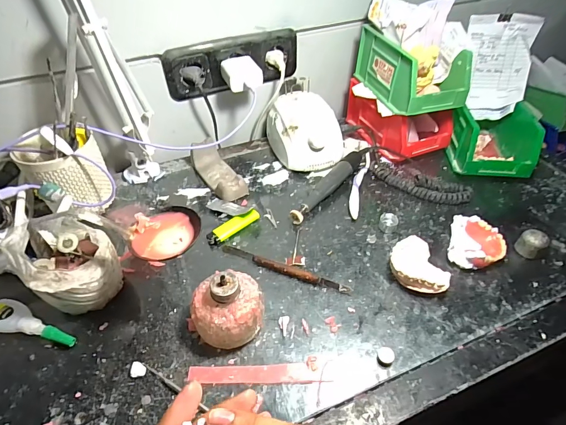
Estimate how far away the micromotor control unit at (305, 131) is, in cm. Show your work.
Edge pixels: (304, 91), (304, 172)
Physical size: about 13.8 cm
Apparent size = 172 - 91 = 81 px
Focal length: about 350 px
Depth = focal length * physical size / apparent size = 350 * 13.8 / 81 = 59.6 cm
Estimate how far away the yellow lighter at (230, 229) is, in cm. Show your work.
Edge pixels: (208, 242), (257, 210)
Physical size: about 8.1 cm
Apparent size = sqrt((257 - 208)^2 + (242 - 210)^2) = 59 px
Depth = focal length * physical size / apparent size = 350 * 8.1 / 59 = 48.1 cm
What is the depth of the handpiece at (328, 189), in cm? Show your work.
Edge pixels: (292, 220), (367, 148)
Physical size: about 16.1 cm
Apparent size = sqrt((367 - 292)^2 + (220 - 148)^2) = 104 px
Depth = focal length * physical size / apparent size = 350 * 16.1 / 104 = 54.2 cm
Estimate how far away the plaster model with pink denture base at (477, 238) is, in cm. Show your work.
Edge pixels: (447, 249), (507, 248)
Physical size: about 7.7 cm
Apparent size = sqrt((507 - 447)^2 + (249 - 248)^2) = 60 px
Depth = focal length * physical size / apparent size = 350 * 7.7 / 60 = 44.9 cm
